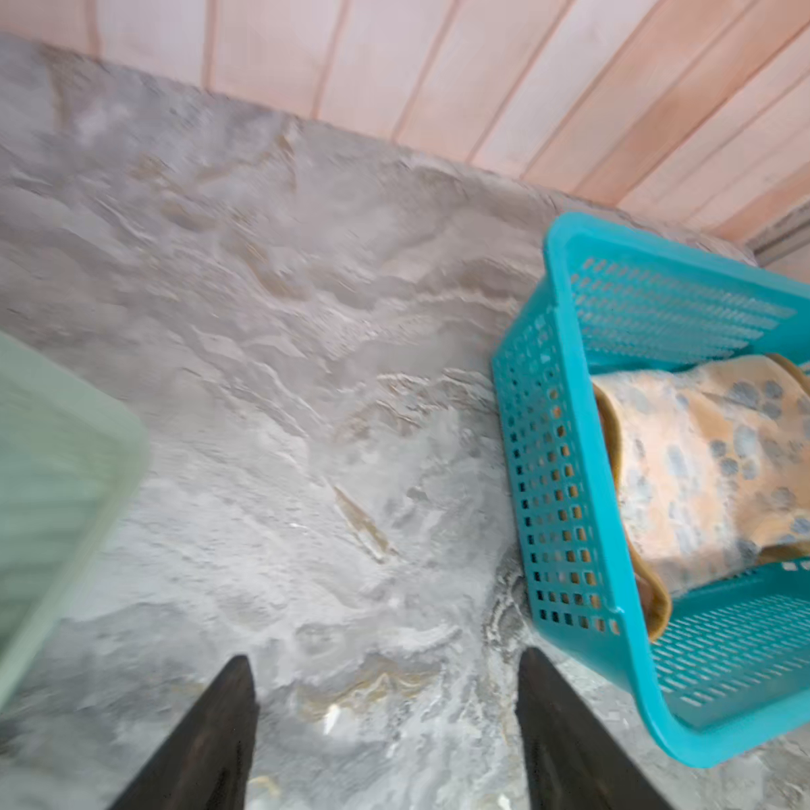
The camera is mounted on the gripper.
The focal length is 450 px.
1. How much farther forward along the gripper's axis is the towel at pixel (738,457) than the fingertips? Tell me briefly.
26.2 cm from the fingertips.
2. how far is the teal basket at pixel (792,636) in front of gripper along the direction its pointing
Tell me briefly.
Still 13.6 cm.
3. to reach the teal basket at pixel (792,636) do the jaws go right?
Yes.
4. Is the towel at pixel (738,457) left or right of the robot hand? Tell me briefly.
Easy: right.
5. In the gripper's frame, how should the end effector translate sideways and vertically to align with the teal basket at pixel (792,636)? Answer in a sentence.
It's 26.4 cm to the right and 16.0 cm down in the gripper's frame.
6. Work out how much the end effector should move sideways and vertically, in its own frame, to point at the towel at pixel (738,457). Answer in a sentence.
Aligning the claw with the towel at pixel (738,457) in the tool frame takes 30.2 cm to the right and 11.2 cm down.
